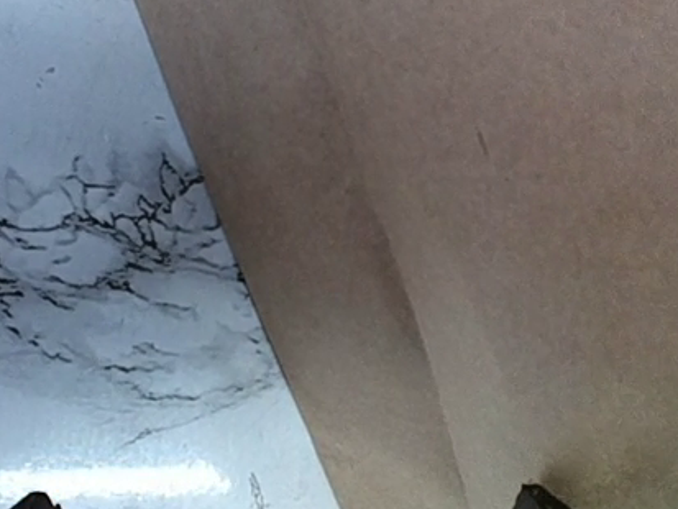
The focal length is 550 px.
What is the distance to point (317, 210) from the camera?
0.406ft

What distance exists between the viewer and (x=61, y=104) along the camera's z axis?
12.4 cm

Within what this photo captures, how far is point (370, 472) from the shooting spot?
159 mm

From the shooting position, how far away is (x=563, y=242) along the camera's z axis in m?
0.08

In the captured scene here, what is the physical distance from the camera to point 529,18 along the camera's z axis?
7.0 cm

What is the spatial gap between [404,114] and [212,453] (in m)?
0.12

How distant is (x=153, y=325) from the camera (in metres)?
0.14

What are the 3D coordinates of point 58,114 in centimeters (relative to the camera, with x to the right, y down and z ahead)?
(-7.0, -3.5, 12.4)

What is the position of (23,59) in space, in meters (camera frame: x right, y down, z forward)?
(-0.078, -0.049, 0.117)

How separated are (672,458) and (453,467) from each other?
2.25 inches

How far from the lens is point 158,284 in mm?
144

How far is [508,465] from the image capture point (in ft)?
0.35

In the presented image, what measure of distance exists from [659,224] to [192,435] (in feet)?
0.44

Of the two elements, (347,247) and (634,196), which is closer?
(634,196)

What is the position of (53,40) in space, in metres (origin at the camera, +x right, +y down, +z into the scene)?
(-0.072, -0.055, 0.121)

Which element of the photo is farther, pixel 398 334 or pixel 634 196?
pixel 398 334

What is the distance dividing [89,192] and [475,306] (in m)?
0.10

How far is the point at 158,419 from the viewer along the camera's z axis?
145 mm

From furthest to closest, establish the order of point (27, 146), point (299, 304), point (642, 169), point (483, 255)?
1. point (299, 304)
2. point (27, 146)
3. point (483, 255)
4. point (642, 169)

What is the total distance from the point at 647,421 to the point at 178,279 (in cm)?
11.9

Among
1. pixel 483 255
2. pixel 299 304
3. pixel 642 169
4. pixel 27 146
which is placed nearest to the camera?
pixel 642 169

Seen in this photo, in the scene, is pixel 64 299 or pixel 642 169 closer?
pixel 642 169

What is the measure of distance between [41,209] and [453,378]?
10.4cm
